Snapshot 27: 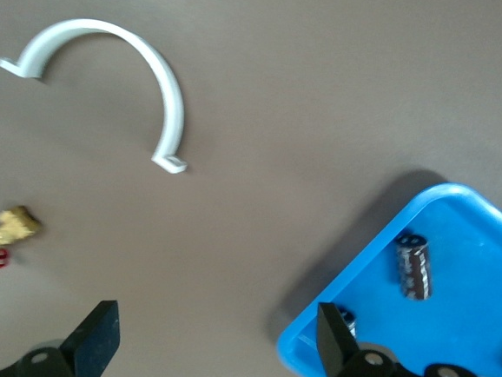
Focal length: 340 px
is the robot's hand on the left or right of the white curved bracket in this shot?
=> Right.
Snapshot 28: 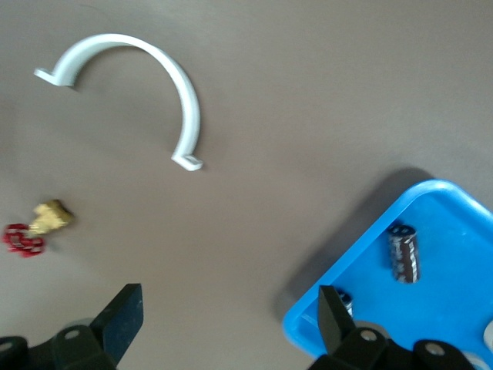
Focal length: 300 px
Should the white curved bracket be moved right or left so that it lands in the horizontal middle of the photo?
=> Right.
